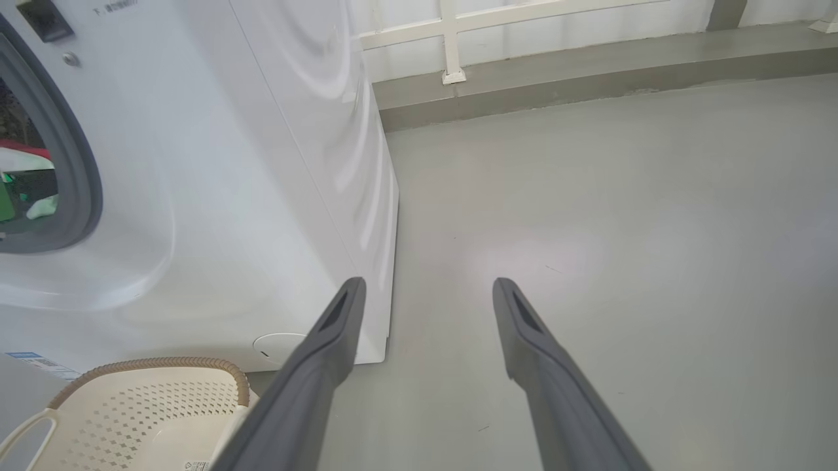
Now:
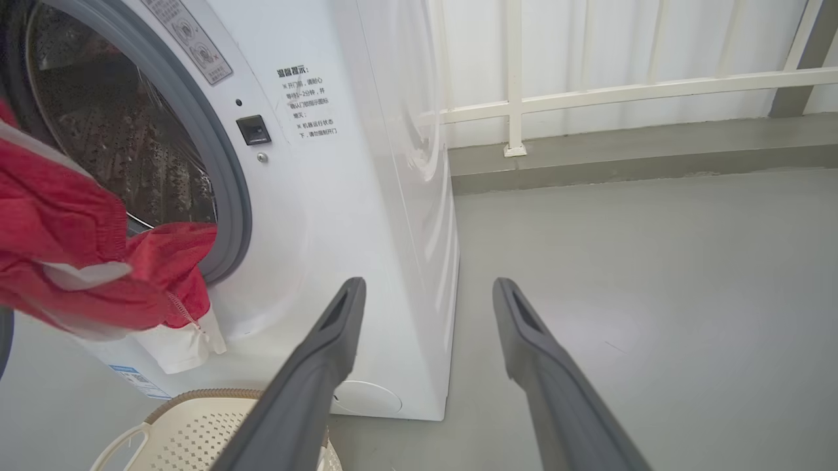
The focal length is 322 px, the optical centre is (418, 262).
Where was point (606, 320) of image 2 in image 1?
[546, 245]
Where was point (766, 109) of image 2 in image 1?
[704, 23]
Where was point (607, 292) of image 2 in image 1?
[547, 217]
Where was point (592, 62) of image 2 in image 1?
out of view
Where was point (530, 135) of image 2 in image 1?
[471, 61]
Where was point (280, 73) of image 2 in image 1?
out of view
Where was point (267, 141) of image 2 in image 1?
[68, 34]
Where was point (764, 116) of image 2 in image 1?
[702, 31]
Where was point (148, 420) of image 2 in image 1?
[51, 405]
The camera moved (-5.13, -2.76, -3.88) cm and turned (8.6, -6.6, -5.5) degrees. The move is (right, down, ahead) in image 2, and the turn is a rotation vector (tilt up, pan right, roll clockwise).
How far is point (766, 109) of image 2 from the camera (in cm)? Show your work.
In image 1: (704, 23)
Lens distortion: too large to triangulate
Depth ≈ 98.7 cm
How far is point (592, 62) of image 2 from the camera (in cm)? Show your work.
In image 1: out of view, so can't triangulate
Depth ≈ 96.1 cm
